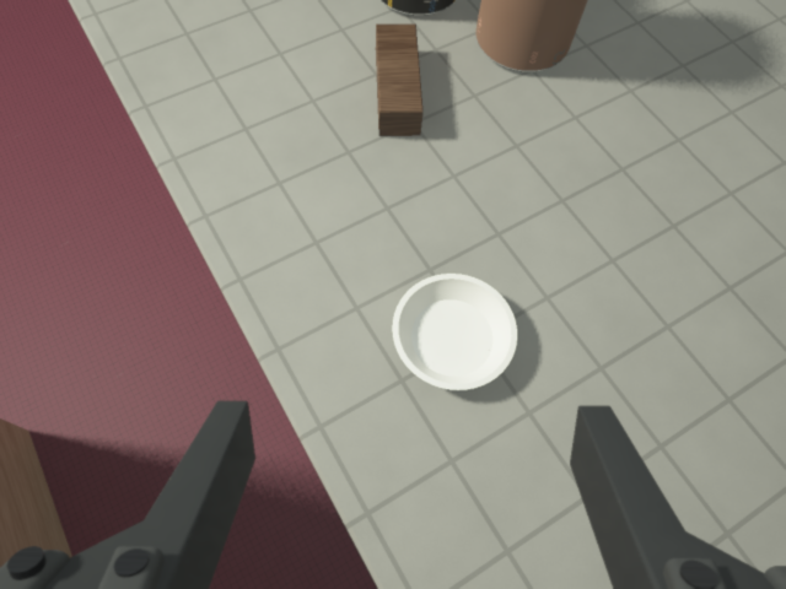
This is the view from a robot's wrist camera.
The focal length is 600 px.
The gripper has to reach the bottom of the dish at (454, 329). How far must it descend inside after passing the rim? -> 0.4 inches
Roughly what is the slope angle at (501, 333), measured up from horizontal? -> 54 deg
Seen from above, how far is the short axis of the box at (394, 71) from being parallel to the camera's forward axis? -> 88 deg
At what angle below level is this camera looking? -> 65 deg
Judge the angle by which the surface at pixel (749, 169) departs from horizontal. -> 0 deg
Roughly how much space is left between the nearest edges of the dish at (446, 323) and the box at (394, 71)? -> 4.2 inches
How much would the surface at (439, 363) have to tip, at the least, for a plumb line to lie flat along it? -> 89 deg
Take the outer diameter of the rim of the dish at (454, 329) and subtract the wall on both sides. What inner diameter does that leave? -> 2.3 inches
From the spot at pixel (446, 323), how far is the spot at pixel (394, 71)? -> 6.5 inches
